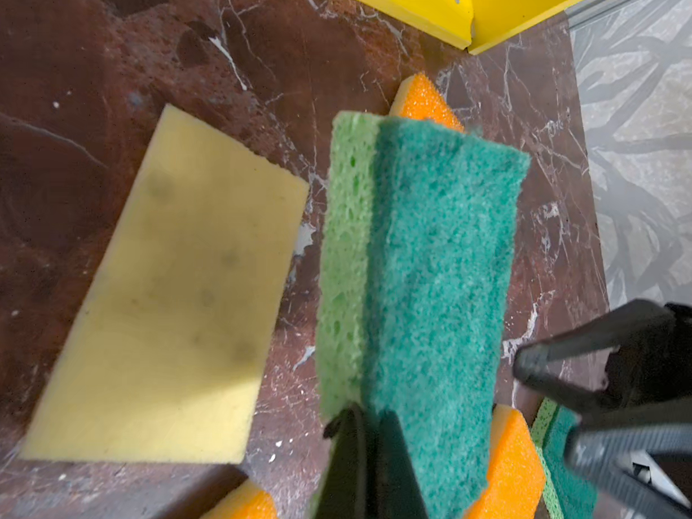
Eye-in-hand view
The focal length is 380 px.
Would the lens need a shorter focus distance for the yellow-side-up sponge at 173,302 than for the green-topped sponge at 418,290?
no
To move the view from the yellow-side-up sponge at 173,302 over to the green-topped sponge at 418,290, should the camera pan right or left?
right
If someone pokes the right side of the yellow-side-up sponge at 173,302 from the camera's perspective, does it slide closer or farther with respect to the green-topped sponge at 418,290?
farther
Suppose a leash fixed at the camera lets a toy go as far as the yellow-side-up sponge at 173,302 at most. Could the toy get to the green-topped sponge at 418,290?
yes
